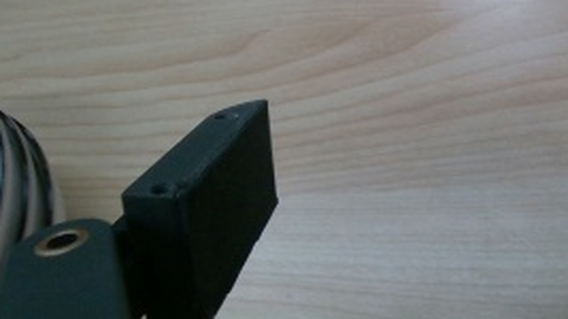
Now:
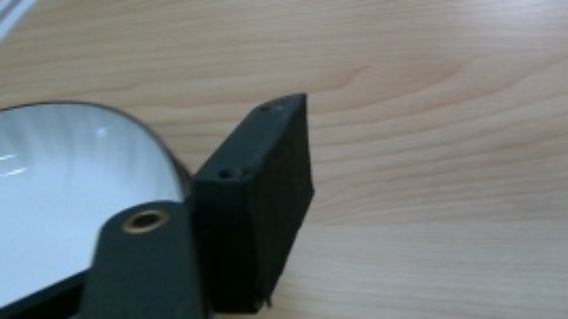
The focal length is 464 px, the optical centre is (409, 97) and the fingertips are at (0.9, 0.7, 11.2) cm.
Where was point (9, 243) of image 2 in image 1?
out of view
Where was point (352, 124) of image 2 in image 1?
[242, 91]
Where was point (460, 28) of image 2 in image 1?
out of view
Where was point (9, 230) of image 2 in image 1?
out of view
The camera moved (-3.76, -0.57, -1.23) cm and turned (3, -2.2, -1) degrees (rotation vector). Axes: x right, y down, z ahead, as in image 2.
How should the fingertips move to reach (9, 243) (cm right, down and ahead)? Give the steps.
Match in image 1: out of view, so can't triangulate
Depth ≈ 17.9 cm
Right of the camera ≈ -15.6 cm
Down from the camera ≈ 5.7 cm
From the fingertips = (right, down, depth) - fingertips = (-15.6, 5.7, 17.9) - (0.9, 0.7, 11.2) = (-16.5, 5.0, 6.7) cm
Is that point where the fingertips would close? no
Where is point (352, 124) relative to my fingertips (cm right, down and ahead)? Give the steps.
Match in image 1: (242, 91)
Lens distortion: small
With the camera's turn undone = (242, 91) rotated by (-3, 2.2, 1) degrees = (262, 113)
Parallax in x = 262 - 352 = -90 px
Pixels from centre = 262 - 409 = -147 px
Depth = (focal length · move right - pixels from centre · move ahead) / parallax = (464 · (-3.76) - (-147) · (-1.23)) / (-90) = (-1744.64 - 180.81) / (-90) = -1925.45 / (-90) = 21.4 cm
Right of the camera = (x - centre x) · depth / focal length = (352 - 409) · 21.4 / 464 = -2.6 cm
Down from the camera = (y - centre y) · depth / focal length = (124 - 97) · 21.4 / 464 = 1.2 cm
From the fingertips = (right, down, depth) - fingertips = (-2.6, 1.2, 21.4) - (0.9, 0.7, 11.2) = (-3.5, 0.5, 10.2) cm
Is that point where the fingertips would close? no
